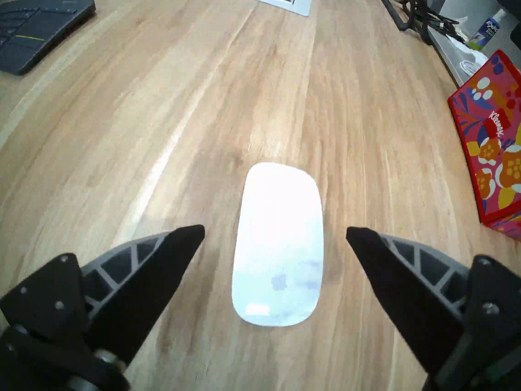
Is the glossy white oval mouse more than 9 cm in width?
Nope.
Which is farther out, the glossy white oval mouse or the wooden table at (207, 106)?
The wooden table.
